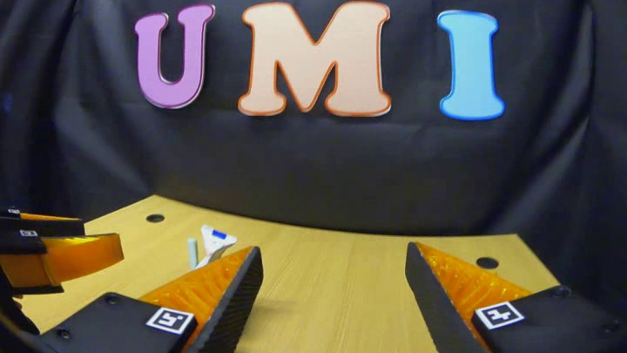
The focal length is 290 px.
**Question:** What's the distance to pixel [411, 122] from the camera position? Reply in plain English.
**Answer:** 56.3 centimeters.

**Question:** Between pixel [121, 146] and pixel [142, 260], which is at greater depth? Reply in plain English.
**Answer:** Pixel [121, 146] is deeper.

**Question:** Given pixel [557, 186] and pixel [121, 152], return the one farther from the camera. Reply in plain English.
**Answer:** My answer is pixel [121, 152].

